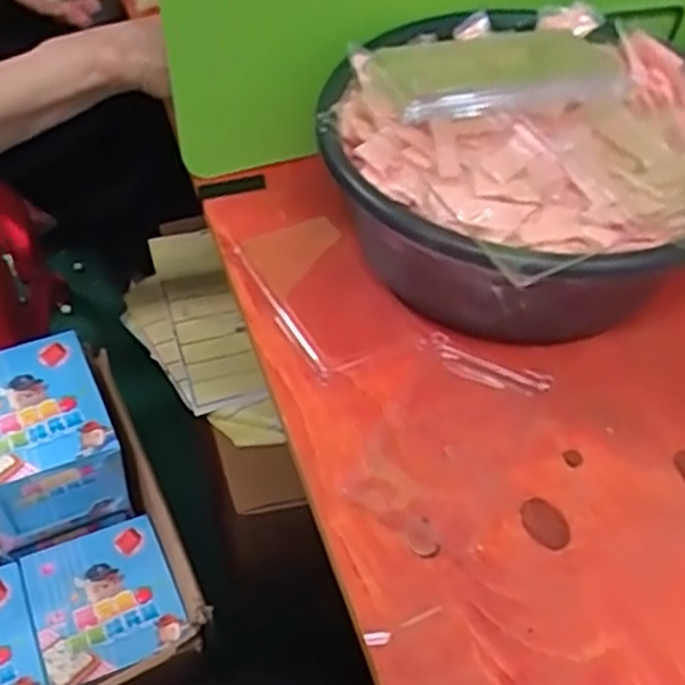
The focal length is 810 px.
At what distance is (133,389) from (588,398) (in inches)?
38.91

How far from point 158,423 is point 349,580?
972 millimetres

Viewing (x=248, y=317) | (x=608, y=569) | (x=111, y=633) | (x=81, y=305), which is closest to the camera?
(x=608, y=569)

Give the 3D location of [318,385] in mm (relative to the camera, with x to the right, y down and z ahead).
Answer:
(-15, 26, 493)

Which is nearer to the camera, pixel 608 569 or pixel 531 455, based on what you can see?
pixel 608 569

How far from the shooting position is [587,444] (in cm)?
48.5

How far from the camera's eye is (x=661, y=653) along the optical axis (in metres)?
0.401

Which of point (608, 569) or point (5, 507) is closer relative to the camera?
point (608, 569)

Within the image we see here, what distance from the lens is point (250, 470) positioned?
0.902 m

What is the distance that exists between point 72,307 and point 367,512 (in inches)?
41.40

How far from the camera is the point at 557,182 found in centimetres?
51.3

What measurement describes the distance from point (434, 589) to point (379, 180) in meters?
0.239

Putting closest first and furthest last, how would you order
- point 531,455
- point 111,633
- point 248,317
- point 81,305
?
1. point 531,455
2. point 248,317
3. point 111,633
4. point 81,305

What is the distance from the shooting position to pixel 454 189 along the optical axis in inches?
19.66

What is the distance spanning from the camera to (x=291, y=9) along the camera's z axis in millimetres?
714

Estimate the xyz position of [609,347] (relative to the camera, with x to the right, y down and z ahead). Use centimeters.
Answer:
(16.8, 0.5, 53.5)

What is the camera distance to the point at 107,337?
53.91 inches

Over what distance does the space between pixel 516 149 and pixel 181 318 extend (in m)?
0.625

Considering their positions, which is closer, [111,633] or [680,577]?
[680,577]

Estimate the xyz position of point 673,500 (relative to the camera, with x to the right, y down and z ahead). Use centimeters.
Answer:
(18.4, 8.9, 46.7)

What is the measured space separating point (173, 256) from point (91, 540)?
1.368 feet

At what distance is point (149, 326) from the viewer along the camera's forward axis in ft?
3.427

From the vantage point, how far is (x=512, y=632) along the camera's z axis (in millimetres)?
399
